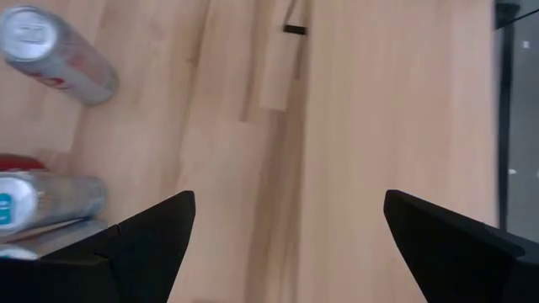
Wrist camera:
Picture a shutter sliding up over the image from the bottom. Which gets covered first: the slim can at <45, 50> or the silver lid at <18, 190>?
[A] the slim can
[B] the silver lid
[B]
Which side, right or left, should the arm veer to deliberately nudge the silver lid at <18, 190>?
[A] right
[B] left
[B]
